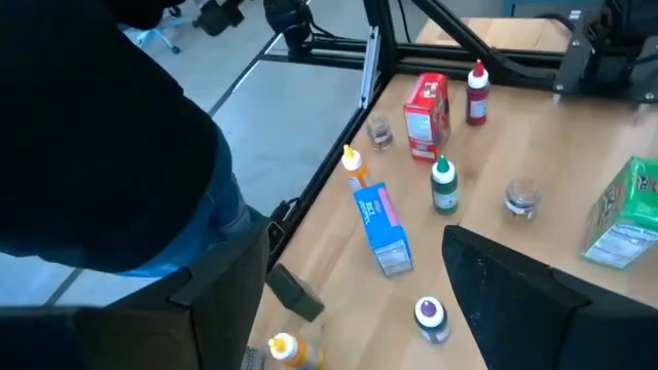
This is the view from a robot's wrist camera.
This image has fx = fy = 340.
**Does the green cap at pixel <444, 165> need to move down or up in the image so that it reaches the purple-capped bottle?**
down

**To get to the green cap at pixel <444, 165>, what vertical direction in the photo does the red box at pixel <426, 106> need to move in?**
down

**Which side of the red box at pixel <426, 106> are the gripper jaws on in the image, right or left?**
left

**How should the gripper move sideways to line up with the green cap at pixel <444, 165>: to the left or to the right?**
right

